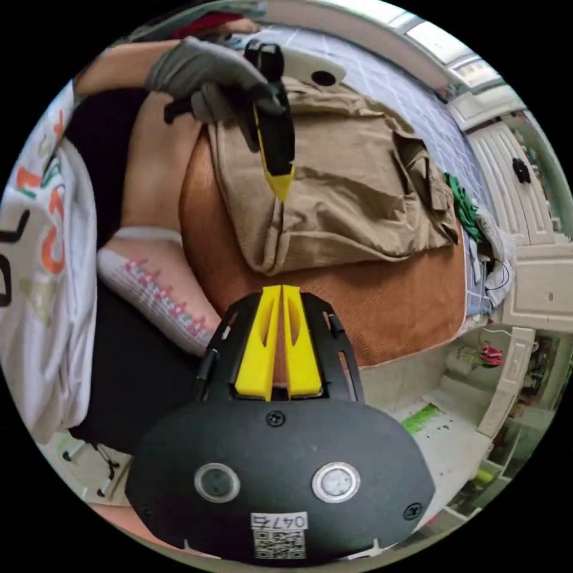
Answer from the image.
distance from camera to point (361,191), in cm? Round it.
26 centimeters
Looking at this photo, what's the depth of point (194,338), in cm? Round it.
15 centimeters
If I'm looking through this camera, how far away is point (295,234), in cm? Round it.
22 centimeters
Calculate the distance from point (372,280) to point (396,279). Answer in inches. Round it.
3 inches
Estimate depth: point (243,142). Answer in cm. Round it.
20 centimeters
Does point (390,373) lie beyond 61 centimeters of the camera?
yes
